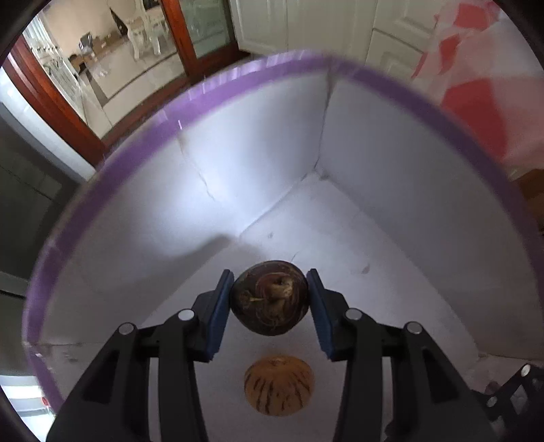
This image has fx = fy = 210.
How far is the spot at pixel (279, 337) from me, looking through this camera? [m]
From the lens, the spot at pixel (279, 337) is about 0.138 m away.

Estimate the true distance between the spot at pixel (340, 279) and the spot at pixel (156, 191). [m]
The Euclidean distance from the spot at pixel (340, 279) to the spot at pixel (156, 191) measures 0.134 m.

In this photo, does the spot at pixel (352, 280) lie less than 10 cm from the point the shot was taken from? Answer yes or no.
No.

